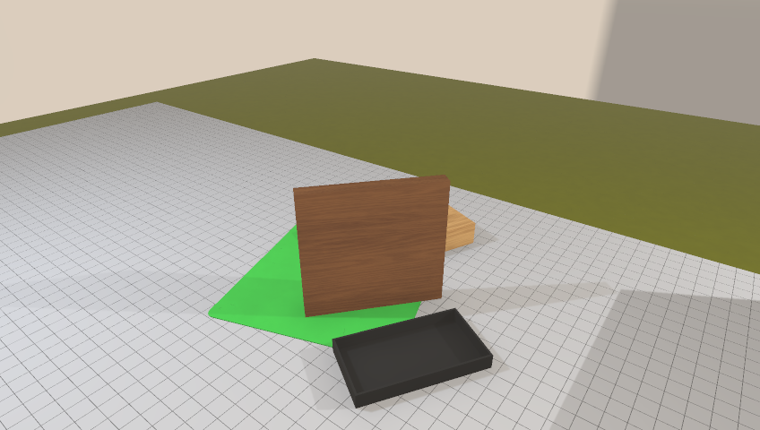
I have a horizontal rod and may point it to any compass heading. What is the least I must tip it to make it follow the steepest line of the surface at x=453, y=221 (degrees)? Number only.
0
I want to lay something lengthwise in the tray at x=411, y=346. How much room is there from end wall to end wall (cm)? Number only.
15.4
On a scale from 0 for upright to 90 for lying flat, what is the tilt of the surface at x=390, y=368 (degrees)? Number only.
90
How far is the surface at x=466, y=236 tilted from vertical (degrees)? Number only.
0
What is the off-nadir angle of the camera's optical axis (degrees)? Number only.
62
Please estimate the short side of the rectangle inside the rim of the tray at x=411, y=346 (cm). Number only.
8.2
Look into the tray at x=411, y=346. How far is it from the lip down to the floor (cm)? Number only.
1.6
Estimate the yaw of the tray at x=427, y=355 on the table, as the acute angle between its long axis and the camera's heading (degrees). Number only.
70
